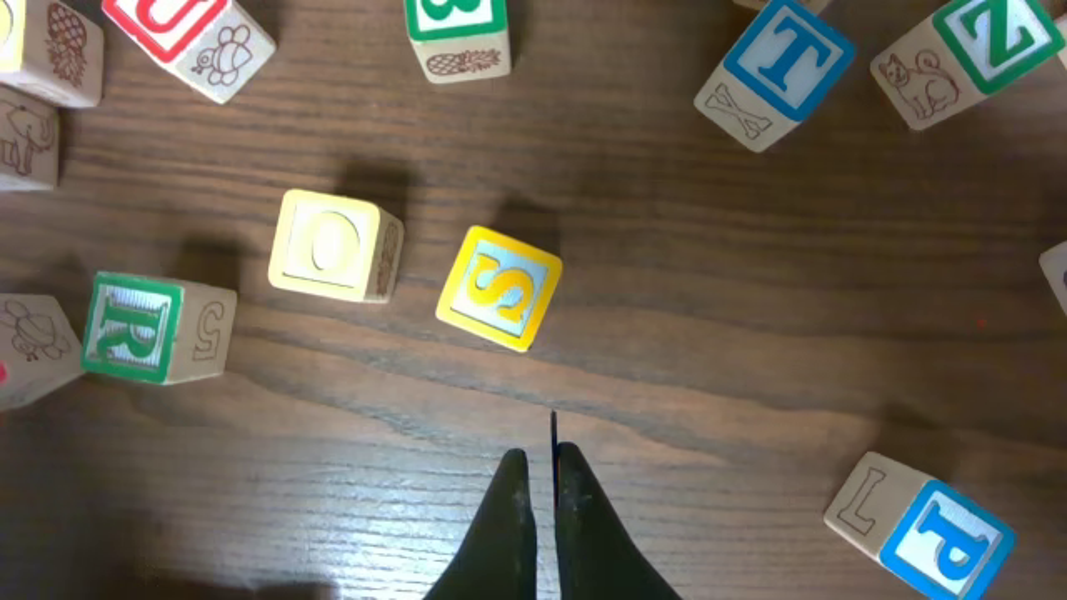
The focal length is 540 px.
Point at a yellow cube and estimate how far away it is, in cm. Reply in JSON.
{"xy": [505, 274], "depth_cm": 15.8}
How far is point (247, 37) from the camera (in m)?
0.177
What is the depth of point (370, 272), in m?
0.162
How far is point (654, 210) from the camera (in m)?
0.189
